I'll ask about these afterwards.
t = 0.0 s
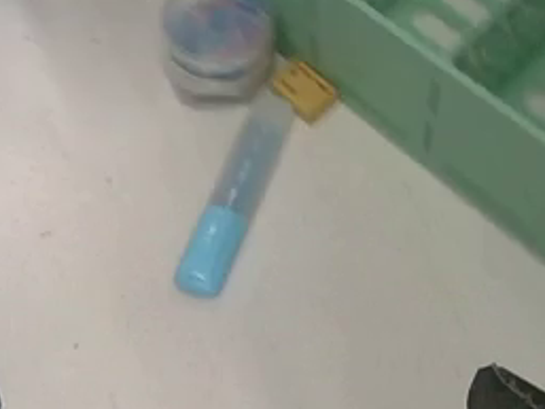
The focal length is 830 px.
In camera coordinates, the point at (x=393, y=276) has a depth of 420 mm.
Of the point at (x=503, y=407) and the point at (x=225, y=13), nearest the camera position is the point at (x=503, y=407).
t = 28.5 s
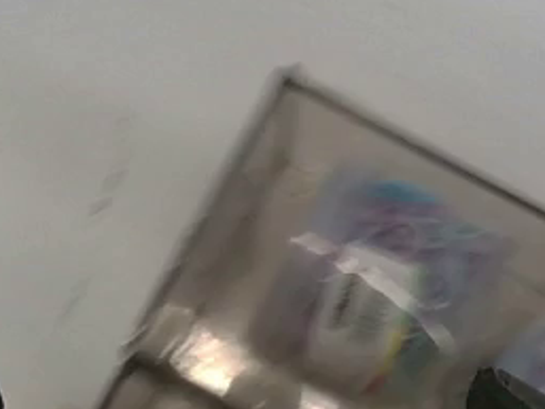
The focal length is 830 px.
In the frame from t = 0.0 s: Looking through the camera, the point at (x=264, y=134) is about 451 mm away.
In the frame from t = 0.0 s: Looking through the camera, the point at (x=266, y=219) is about 440 mm away.
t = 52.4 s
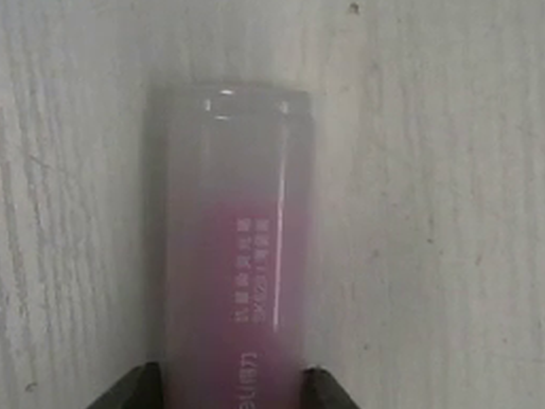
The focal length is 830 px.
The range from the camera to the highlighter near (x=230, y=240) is 134 mm.
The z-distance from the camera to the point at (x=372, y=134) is 143 mm.
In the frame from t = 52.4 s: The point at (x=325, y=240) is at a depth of 145 mm.
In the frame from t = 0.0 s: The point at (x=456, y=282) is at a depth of 415 mm.
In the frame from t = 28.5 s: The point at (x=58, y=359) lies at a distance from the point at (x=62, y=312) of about 15 mm.
